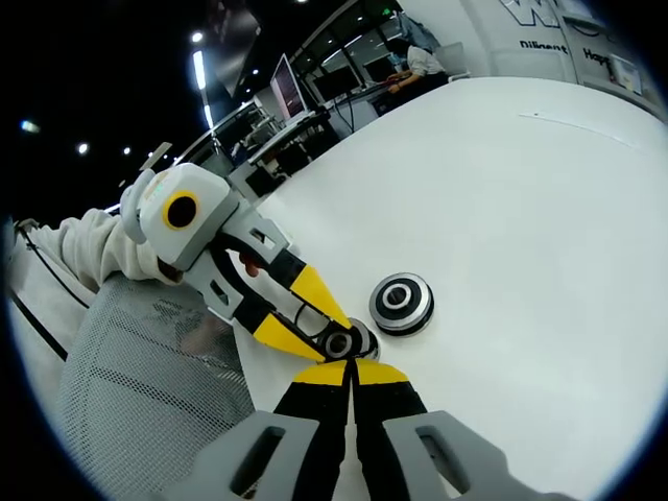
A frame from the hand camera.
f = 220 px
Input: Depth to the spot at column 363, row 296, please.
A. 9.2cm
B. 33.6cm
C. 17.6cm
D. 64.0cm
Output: C.
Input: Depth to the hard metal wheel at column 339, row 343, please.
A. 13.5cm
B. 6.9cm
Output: A.
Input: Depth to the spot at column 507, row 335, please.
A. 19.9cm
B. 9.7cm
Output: B.
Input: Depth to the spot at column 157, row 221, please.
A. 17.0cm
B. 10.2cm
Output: B.
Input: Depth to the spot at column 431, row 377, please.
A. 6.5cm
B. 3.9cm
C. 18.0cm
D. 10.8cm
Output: D.
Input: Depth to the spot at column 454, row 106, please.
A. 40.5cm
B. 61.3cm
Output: A.
